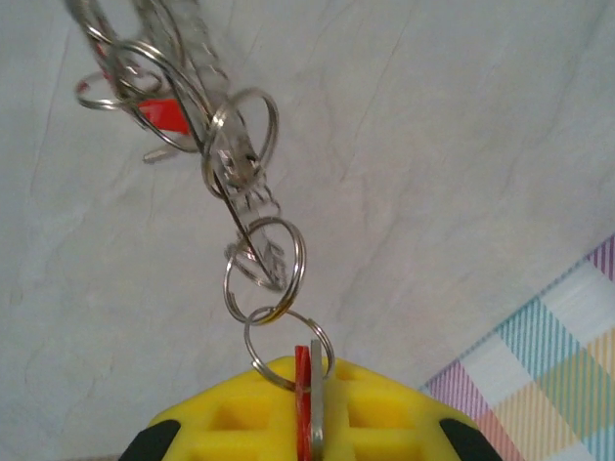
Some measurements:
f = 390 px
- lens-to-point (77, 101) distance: 19.5cm
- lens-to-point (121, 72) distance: 18.1cm
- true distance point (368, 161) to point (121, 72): 17.2cm
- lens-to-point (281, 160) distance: 26.1cm
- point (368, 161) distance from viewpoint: 28.6cm
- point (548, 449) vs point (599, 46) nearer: Point (599, 46)
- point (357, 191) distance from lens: 30.4cm
